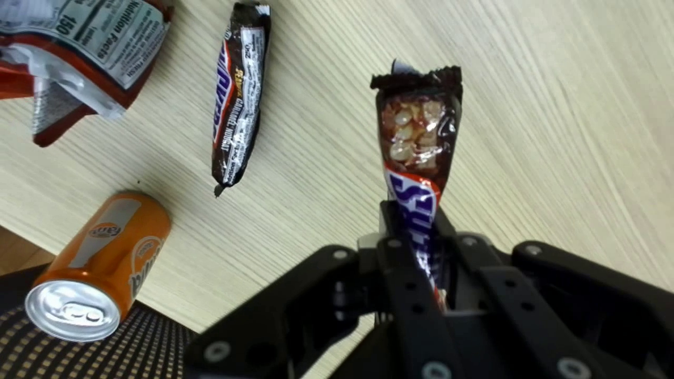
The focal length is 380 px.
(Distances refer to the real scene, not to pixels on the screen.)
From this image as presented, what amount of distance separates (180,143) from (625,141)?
368 mm

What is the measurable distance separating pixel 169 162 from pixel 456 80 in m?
0.246

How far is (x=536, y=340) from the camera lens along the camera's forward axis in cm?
7.6

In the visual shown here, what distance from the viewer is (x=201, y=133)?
0.974 ft

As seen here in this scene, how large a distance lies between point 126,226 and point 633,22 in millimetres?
395

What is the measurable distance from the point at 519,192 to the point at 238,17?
0.271m

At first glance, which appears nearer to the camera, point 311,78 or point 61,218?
point 311,78

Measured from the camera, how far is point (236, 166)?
28.0cm

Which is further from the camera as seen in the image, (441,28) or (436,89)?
(441,28)

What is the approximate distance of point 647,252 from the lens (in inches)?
15.44

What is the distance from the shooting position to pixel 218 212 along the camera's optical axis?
0.333 meters

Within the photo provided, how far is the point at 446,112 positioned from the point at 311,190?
0.204 metres

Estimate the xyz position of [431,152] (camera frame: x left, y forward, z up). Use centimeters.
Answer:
(-3.3, 14.1, 1.2)

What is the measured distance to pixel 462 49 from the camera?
27.9 cm

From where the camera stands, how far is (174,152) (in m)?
0.303

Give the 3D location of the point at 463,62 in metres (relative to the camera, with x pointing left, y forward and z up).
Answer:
(-0.091, 0.284, 0.090)

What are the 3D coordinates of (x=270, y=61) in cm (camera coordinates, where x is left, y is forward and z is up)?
(5.0, 27.4, 8.8)

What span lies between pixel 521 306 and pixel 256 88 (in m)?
0.217

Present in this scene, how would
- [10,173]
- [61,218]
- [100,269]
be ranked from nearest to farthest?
[100,269]
[10,173]
[61,218]

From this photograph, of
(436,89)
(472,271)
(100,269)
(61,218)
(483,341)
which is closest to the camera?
(483,341)

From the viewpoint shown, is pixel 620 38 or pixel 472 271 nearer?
pixel 472 271

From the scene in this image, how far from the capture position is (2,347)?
46.6cm

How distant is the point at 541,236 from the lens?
14.64 inches
